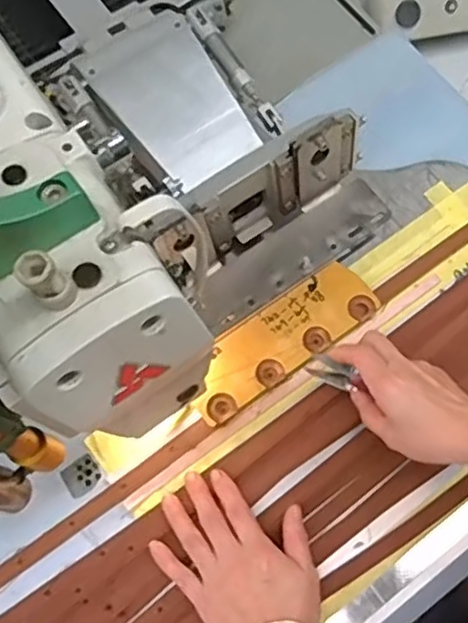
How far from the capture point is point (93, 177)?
382 mm

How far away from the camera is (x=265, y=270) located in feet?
1.939

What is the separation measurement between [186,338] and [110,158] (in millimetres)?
110

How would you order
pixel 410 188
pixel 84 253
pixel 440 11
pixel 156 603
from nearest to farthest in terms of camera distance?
pixel 84 253, pixel 156 603, pixel 410 188, pixel 440 11

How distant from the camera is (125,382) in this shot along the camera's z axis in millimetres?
380

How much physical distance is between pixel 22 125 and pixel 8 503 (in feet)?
0.890

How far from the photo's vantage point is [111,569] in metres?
0.536

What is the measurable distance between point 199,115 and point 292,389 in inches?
9.74

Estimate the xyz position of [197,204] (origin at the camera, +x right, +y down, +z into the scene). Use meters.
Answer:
(-0.024, -0.081, 0.525)

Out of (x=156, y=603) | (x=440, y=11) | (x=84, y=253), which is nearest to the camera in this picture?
(x=84, y=253)

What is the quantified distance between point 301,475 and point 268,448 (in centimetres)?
3.7

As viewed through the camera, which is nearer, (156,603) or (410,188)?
(156,603)

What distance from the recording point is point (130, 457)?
0.572 meters

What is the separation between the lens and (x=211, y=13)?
67.5 cm

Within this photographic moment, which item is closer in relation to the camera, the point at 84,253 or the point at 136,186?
the point at 84,253

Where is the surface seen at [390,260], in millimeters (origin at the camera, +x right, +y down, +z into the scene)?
(150, -48, 613)

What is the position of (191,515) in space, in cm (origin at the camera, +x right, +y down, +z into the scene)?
(-3.3, 16.9, 53.8)

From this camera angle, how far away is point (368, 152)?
696 millimetres

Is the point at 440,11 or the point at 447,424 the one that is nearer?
the point at 447,424

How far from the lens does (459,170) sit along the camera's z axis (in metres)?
0.638

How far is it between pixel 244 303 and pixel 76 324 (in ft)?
0.821

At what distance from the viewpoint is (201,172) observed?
0.569 metres

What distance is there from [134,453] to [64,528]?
0.080 meters
